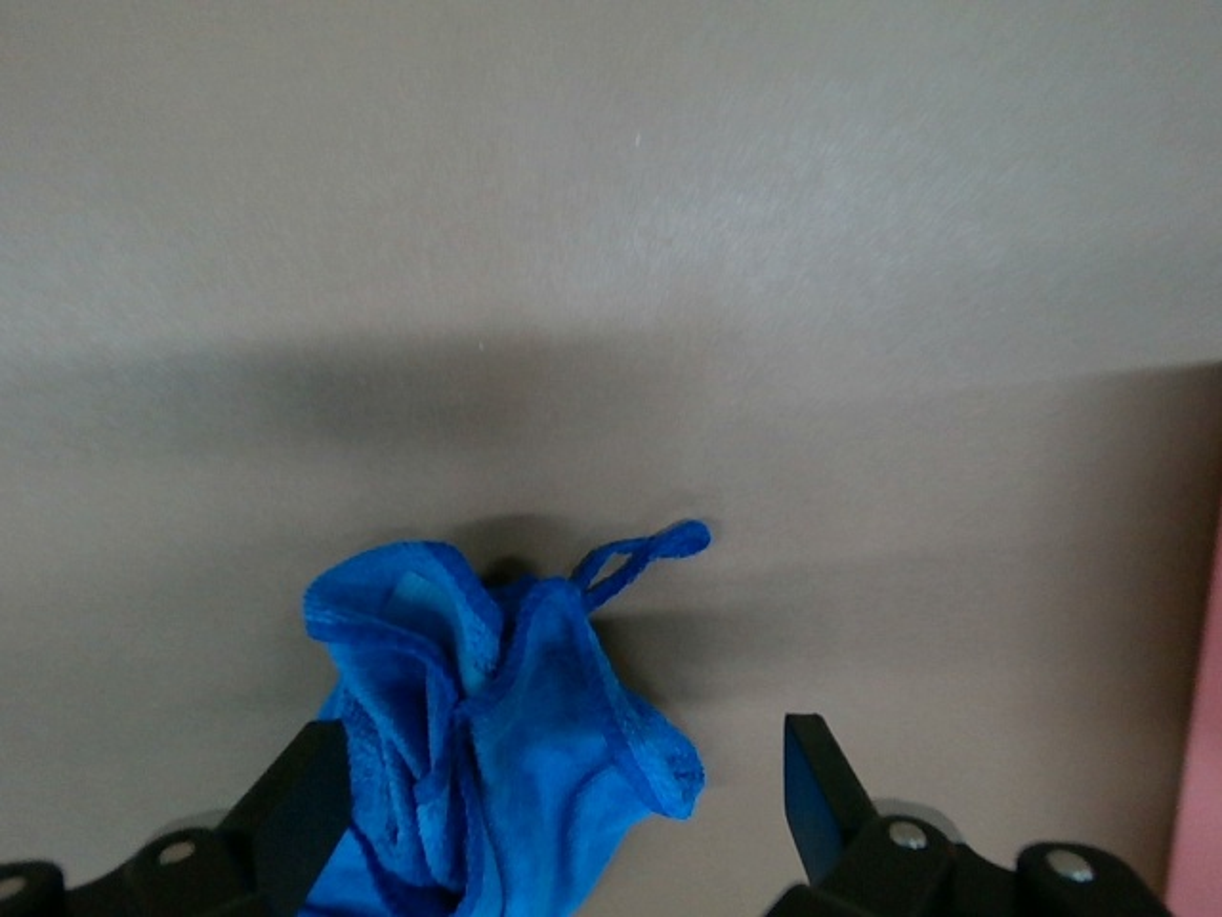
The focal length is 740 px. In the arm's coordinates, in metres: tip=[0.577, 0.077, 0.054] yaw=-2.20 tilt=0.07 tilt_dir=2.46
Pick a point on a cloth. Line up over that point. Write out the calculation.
Cloth: pixel (506, 763)
Spot straight below the gripper: (569, 707)
Offset right in the image ≈ -0.014 m
Offset up in the image ≈ -0.010 m
Image right, in the arm's axes = (cos(yaw), sin(yaw)) = (cos(-2.20), sin(-2.20)) = (-0.589, -0.808)
Image up, in the arm's axes = (-sin(yaw), cos(yaw)) = (0.808, -0.589)
Move = offset right × image right + offset up × image up = -0.014 × (-0.589, -0.808) + (-0.010) × (0.808, -0.589) = (0.000, 0.017) m
New position = tip + move = (0.577, 0.077) + (0.000, 0.017) = (0.577, 0.094) m
Distance to move = √(0.000² + 0.017²) = 0.017 m
Lined up already (within 0.02 m)? 0.017 < 0.02, so yes
